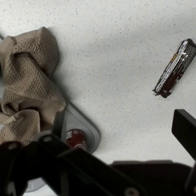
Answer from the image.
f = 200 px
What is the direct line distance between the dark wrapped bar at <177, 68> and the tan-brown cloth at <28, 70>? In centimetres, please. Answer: 28.7 cm.
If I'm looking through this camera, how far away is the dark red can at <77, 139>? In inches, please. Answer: 17.6 in.
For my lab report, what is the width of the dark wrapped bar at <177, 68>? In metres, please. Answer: 0.035 m.
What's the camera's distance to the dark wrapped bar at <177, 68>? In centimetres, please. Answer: 39.5 cm.
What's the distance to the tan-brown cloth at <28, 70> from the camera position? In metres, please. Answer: 0.356 m.
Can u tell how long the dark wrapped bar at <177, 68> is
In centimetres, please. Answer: 12.1 cm.
